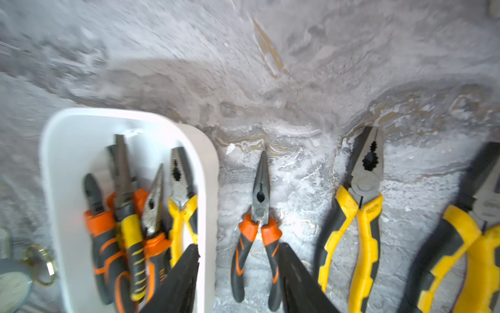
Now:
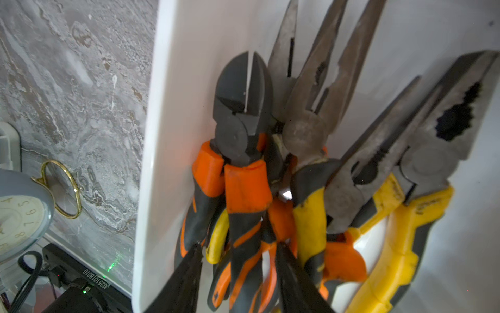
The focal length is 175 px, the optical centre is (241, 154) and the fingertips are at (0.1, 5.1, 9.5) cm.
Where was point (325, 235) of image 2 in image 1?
[140, 236]
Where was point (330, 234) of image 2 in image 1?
[149, 235]
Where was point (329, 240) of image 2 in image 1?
[150, 239]
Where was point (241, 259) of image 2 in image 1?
[104, 259]
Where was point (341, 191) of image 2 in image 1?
[147, 214]
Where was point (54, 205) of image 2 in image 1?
[34, 278]
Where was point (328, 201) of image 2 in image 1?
[143, 220]
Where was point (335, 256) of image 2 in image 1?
[149, 245]
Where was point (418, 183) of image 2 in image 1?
[181, 200]
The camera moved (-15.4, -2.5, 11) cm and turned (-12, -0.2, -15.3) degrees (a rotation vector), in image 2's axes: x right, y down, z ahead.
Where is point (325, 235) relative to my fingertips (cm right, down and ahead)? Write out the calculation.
In image 1: (140, 236)
Lens distortion: small
With the camera's turn undone = (140, 236) rotated by (12, 0.2, 15.3) degrees = (134, 168)
Disparity in x = 134 - 325 = -191 px
Pixels from centre = 134 - 241 = -107 px
Depth = (focal length * move right - pixels from centre * move ahead) / disparity = (175 * (-15.4) - (-107) * 11) / (-191) = (-2695 - (-1177)) / (-191) = -1518 / (-191) = 7.9 cm
Right of the camera ~ 3.8 cm
Down from the camera ~ 3.4 cm
From the fingertips = (right, down, depth) - fingertips = (3.8, 3.4, 7.9) - (0.1, 5.1, 9.5) = (3.7, -1.7, -1.6) cm
Is that point where the fingertips would close? no
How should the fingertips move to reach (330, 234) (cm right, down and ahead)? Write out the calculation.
In image 1: (149, 235)
Lens distortion: small
With the camera's turn undone = (149, 235) rotated by (12, 0.2, 15.3) degrees = (142, 169)
Disparity in x = 142 - 330 = -188 px
Pixels from centre = 142 - 241 = -99 px
Depth = (focal length * move right - pixels from centre * move ahead) / disparity = (175 * (-15.4) - (-99) * 11) / (-188) = (-2695 - (-1089)) / (-188) = -1606 / (-188) = 8.5 cm
Right of the camera ~ 4.4 cm
Down from the camera ~ 3.6 cm
From the fingertips = (right, down, depth) - fingertips = (4.4, 3.6, 8.5) - (0.1, 5.1, 9.5) = (4.3, -1.5, -1.0) cm
Is that point where the fingertips would close? maybe
